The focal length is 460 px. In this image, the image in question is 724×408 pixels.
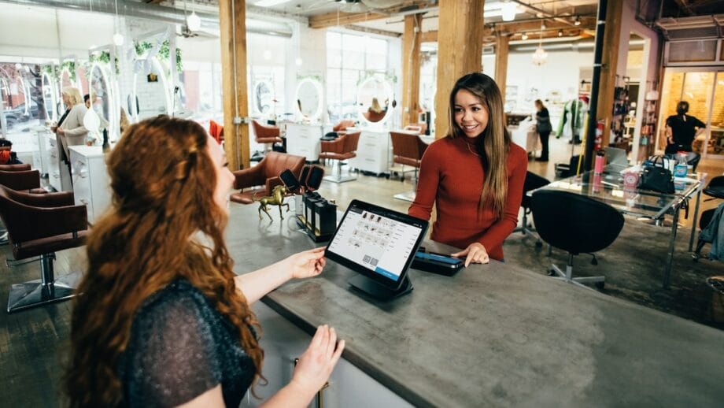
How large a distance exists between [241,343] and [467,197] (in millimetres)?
1446

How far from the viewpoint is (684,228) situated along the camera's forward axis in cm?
591

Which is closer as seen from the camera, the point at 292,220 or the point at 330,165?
the point at 292,220

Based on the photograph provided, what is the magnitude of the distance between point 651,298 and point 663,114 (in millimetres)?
11216

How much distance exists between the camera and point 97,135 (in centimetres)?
687

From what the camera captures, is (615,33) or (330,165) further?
(330,165)

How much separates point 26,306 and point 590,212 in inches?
168

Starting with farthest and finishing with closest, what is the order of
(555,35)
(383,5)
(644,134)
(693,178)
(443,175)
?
(555,35)
(644,134)
(383,5)
(693,178)
(443,175)

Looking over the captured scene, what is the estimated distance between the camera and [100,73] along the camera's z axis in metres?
7.53

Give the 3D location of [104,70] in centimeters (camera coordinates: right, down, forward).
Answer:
(-411, -212, 733)

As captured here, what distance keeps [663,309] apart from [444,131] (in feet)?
7.34

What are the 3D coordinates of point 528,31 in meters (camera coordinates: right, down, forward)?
(4.73, -4.91, 13.09)

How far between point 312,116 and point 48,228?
9.20m

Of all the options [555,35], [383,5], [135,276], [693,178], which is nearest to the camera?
[135,276]

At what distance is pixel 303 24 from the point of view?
13.0 metres

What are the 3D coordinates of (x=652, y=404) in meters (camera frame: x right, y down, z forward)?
(0.64, 0.44, 1.01)

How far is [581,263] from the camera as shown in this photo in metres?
4.58

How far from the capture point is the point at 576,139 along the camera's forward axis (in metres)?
14.3

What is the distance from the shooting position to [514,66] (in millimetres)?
18688

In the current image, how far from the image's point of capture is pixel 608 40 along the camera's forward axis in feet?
22.7

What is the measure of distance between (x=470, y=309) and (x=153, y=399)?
0.96 metres

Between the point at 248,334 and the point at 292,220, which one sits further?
the point at 292,220

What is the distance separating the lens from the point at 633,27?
334 inches
